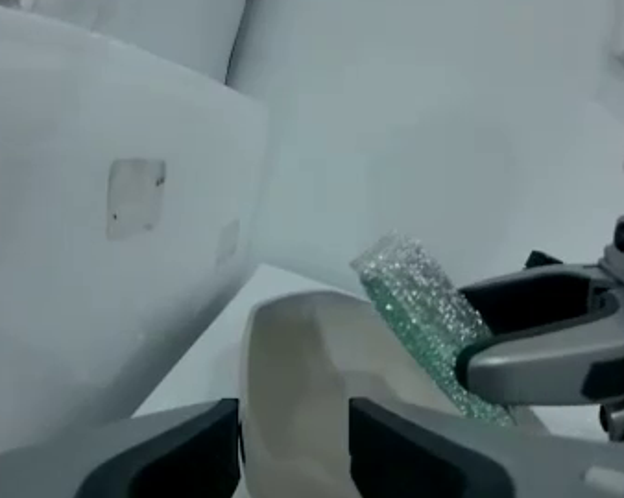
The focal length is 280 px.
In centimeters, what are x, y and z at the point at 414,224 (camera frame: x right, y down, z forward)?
(15.3, -3.8, 40.5)

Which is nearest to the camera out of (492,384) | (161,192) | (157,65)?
(492,384)

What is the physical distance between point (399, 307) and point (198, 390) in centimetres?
18.7

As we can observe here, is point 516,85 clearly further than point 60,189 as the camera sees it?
Yes

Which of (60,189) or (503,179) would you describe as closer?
(60,189)

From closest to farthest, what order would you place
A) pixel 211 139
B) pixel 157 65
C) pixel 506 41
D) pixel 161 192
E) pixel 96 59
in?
pixel 96 59, pixel 157 65, pixel 161 192, pixel 211 139, pixel 506 41

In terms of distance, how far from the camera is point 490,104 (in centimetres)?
33.8

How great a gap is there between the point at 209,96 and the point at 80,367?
247 mm

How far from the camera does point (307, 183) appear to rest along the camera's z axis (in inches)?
16.17

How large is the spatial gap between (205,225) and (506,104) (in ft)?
1.43

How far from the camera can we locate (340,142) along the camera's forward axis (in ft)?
1.27

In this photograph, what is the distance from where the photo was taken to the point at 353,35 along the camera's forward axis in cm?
34.2

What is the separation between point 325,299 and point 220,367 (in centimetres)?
12.0

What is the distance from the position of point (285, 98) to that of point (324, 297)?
0.962ft

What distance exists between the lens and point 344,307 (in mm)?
284

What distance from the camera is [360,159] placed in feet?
1.28

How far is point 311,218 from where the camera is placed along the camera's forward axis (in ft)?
1.40

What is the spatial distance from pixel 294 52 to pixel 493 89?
287 millimetres

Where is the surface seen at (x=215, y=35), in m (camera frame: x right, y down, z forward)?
(-0.111, -0.254, 0.276)

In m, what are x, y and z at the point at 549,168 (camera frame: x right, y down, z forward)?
(0.357, -0.125, 0.345)

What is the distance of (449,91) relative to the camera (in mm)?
344

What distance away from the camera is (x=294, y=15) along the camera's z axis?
1.129ft

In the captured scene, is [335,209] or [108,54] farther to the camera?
[335,209]
